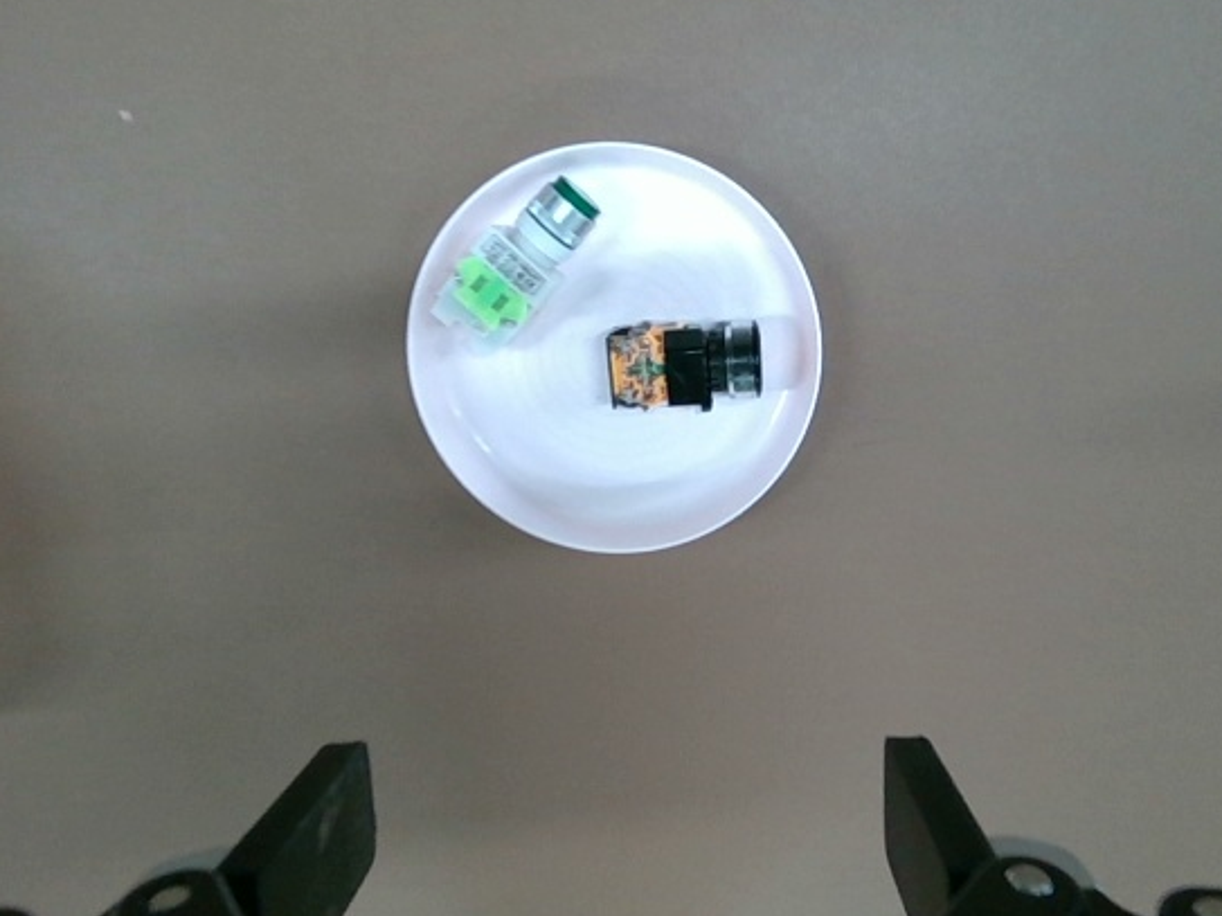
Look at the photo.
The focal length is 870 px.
the white plate span across - 18.4 cm.
